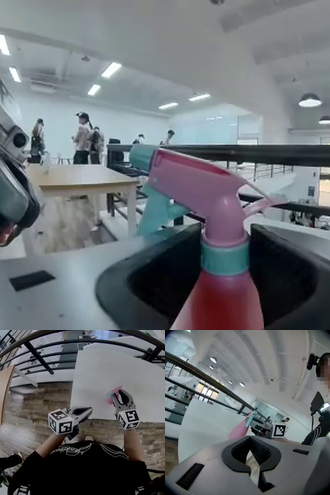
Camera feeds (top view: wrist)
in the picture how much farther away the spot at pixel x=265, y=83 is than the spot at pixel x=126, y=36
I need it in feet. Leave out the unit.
6.4

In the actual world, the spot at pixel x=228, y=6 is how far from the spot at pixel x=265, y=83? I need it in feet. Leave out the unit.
9.5

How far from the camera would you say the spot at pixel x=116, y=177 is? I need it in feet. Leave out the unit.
5.3

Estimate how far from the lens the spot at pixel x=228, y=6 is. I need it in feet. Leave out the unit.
8.1

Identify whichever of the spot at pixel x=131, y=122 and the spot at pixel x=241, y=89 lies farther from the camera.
spot at pixel x=131, y=122

